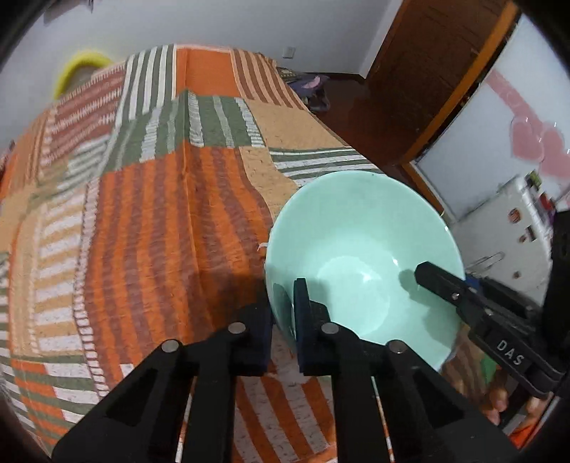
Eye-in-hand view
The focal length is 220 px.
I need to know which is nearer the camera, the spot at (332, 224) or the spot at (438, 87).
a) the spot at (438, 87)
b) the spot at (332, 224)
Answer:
b)
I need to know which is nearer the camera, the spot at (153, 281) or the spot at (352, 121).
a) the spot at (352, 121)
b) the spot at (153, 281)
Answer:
b)
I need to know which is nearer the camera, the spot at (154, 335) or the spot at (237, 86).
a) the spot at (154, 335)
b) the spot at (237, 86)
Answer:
a)
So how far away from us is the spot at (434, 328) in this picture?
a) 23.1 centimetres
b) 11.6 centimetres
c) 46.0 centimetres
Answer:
b)
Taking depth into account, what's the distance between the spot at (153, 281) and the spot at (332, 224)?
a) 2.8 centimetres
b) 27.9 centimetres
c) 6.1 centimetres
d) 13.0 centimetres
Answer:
d)
